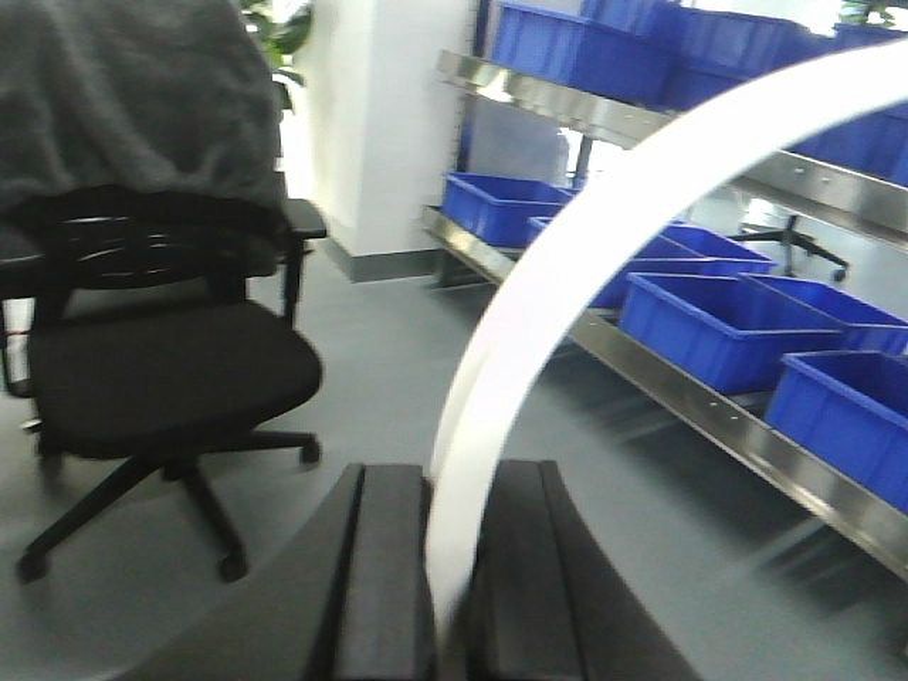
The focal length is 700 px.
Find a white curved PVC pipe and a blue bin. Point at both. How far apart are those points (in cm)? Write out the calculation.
White curved PVC pipe: at (776, 109), depth: about 8.0 cm
Blue bin: at (727, 329), depth: about 142.9 cm
Difference in the image plane: about 54.6 cm
Depth difference = 142.9 - 8.0 = 134.9 cm
Total distance = sqrt(difference in the image plane^2 + depth difference^2) = sqrt(54.6^2 + 134.9^2) = 145.5 cm
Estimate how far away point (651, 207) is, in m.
0.08
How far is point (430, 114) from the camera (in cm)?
257.9
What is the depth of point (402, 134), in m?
2.55
